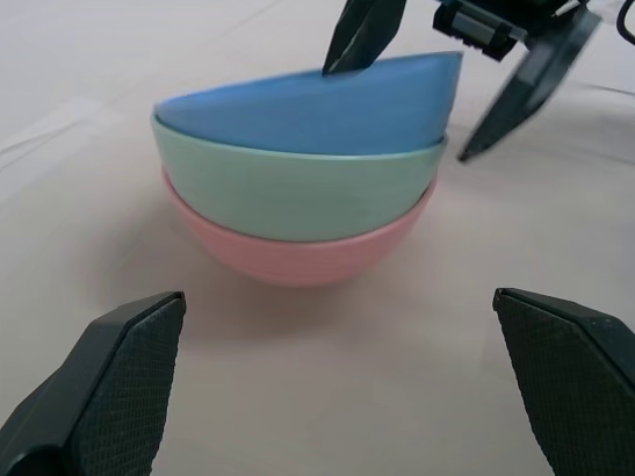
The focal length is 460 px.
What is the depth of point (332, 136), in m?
0.17
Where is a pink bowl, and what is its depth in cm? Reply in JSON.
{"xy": [289, 264], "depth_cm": 19.2}
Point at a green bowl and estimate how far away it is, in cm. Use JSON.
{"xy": [266, 194], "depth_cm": 17.1}
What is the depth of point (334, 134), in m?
0.17
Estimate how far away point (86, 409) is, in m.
0.06
